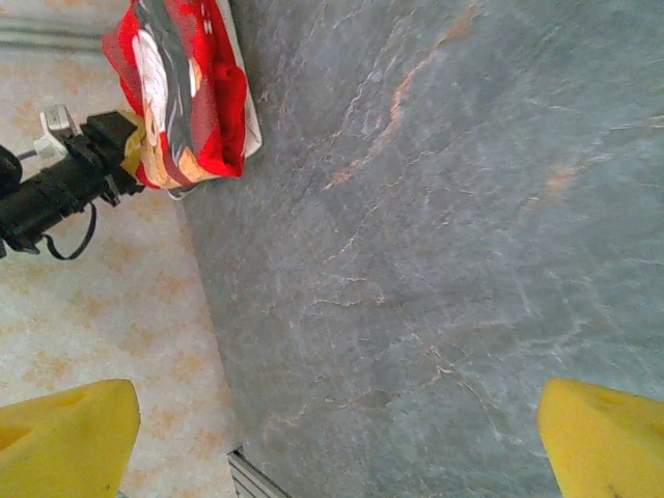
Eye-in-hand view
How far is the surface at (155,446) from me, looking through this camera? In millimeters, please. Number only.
658

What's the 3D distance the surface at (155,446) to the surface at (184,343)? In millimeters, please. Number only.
168

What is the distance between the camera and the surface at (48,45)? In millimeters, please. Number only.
583

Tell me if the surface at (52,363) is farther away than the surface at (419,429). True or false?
true

